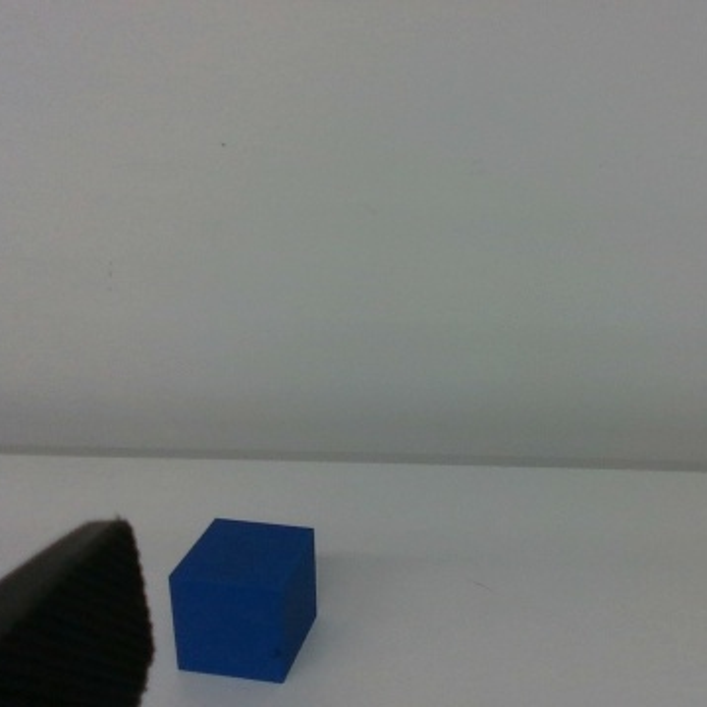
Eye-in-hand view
State the distance between the gripper fingertips and the blue cube seen at [242, 580]. No need to be exact. Reply in plain English.
306 mm in a straight line.
